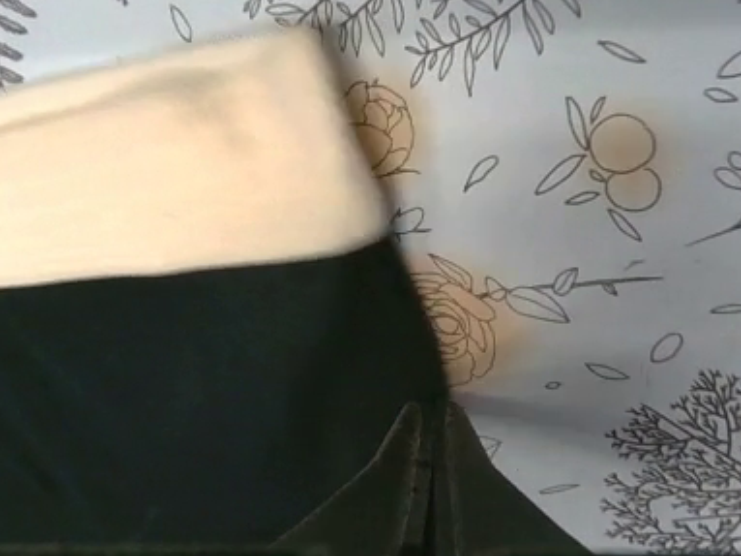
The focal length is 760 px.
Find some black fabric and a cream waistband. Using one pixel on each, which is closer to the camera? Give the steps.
Black fabric: pixel (198, 405), depth ≈ 17.6 cm
Cream waistband: pixel (206, 157), depth ≈ 14.1 cm
Depths: 14.1 < 17.6
Closer: cream waistband
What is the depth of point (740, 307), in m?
0.126
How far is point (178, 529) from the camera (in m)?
0.201
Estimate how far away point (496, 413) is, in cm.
15.5
